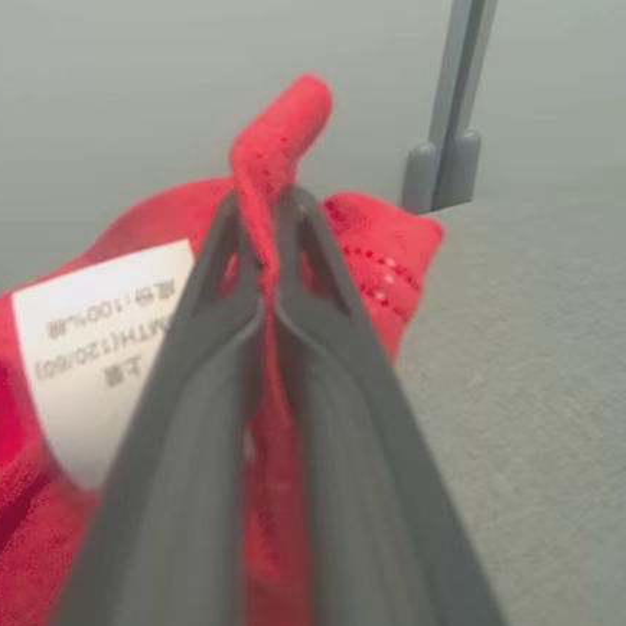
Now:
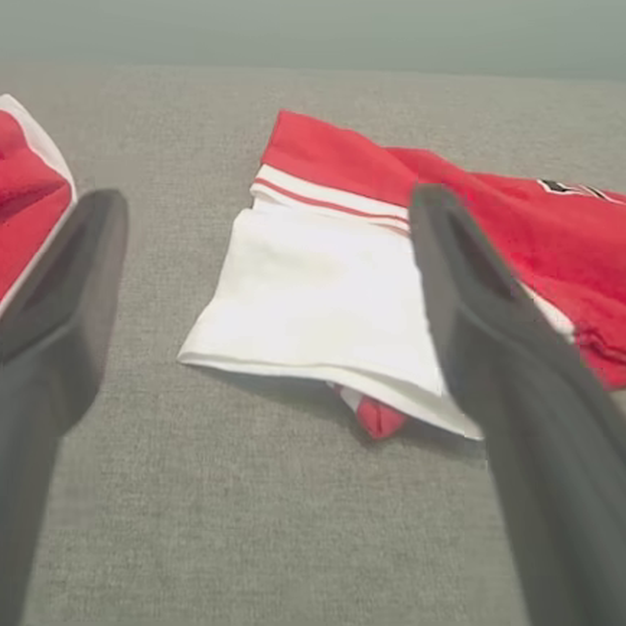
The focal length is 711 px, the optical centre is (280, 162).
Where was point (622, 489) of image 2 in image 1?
on the gripper
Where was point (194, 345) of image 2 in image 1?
out of view
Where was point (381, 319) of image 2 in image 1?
out of view
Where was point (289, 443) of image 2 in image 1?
out of view
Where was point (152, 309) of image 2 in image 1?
out of view
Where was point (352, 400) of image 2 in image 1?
out of view
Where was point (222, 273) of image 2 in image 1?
out of view
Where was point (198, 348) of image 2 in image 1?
out of view
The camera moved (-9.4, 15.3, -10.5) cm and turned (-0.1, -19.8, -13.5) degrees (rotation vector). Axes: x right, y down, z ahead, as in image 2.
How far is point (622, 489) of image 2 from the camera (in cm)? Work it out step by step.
Match in image 1: it moves with the camera, so can't triangulate
Estimated depth: about 6.1 cm
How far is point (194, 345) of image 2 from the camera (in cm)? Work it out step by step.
Match in image 1: out of view, so can't triangulate
Estimated depth: about 28.2 cm
